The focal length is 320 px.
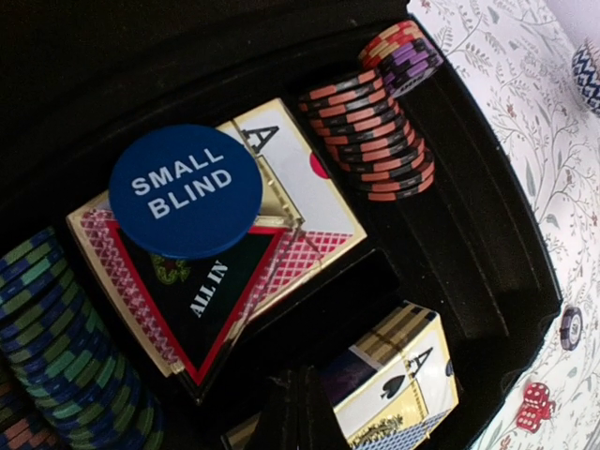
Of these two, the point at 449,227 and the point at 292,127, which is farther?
the point at 449,227

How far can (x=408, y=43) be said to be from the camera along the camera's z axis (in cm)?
12.4

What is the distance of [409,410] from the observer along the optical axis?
4.20 inches

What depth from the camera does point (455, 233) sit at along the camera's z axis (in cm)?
14.2

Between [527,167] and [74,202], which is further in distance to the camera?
[527,167]

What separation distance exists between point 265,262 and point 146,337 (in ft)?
0.156

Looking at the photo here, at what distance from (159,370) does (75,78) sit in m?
0.101

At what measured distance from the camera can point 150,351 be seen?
0.091 m

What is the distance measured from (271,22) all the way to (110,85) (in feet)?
0.214

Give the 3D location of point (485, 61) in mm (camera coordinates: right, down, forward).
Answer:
(158, -134, 215)

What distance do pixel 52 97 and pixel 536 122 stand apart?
0.338 m

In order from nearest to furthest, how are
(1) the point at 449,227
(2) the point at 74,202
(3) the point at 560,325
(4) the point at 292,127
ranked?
(2) the point at 74,202, (4) the point at 292,127, (1) the point at 449,227, (3) the point at 560,325

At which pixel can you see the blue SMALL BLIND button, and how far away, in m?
(185, 190), 0.092 m

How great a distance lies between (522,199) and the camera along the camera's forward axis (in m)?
0.150

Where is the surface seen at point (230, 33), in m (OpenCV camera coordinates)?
(-0.025, -0.069, 0.103)

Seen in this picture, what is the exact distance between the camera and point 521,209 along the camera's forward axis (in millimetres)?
152

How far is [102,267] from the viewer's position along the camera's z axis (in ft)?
0.298

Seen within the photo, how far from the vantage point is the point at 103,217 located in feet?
0.298
